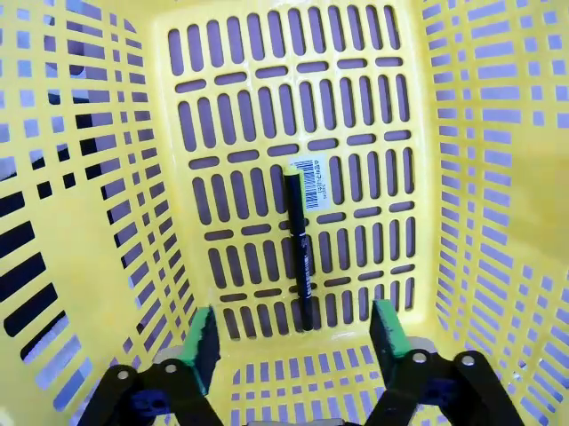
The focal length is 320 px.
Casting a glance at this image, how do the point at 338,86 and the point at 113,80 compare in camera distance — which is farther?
the point at 338,86

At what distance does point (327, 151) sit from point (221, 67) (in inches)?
3.60

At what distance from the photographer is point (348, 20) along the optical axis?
7.44 inches

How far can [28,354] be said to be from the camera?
0.080m

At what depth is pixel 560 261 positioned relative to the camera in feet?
0.374

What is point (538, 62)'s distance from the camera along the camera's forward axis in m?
0.103

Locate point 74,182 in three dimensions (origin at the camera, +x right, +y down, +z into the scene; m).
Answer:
(-0.088, -0.014, 0.116)

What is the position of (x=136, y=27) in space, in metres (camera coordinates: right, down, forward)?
(-0.093, -0.120, 0.164)

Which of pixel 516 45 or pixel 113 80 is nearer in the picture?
pixel 516 45

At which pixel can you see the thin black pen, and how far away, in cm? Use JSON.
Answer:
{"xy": [298, 253], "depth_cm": 22.7}

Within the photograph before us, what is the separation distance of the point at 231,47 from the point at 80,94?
111 mm

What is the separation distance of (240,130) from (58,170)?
4.97 inches

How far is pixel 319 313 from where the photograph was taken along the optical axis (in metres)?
0.256

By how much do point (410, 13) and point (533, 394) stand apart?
26.7cm

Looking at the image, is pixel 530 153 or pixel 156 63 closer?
pixel 530 153

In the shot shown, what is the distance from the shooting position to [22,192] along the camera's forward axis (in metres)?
0.085

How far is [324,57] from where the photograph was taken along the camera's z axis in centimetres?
19.6

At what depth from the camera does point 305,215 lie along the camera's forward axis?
22.8 centimetres
